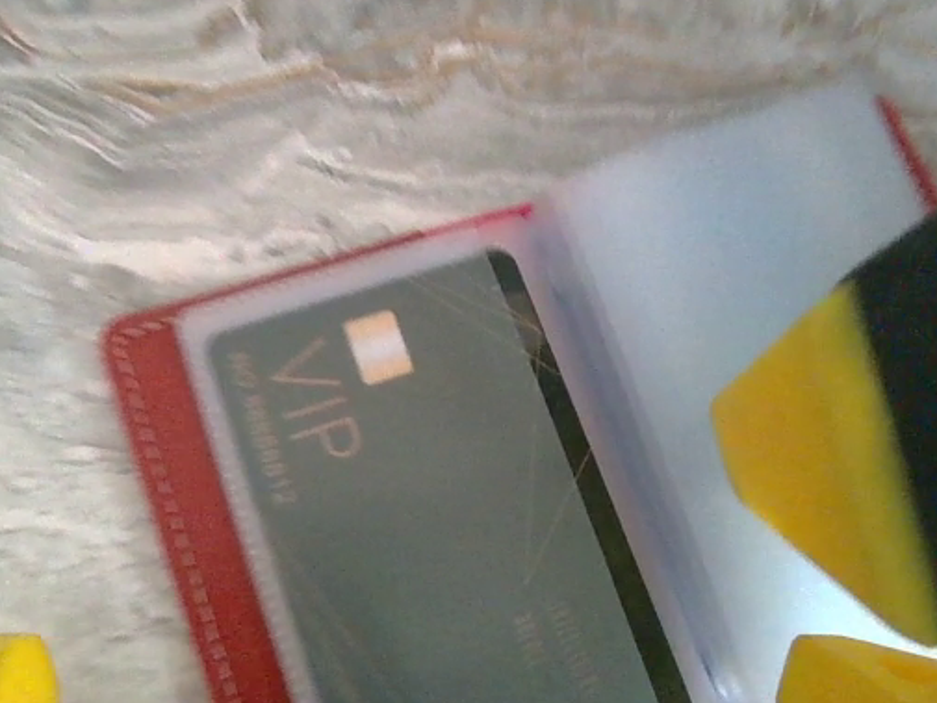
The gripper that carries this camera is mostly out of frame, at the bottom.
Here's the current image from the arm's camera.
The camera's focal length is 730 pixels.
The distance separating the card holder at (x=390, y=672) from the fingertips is 2cm.
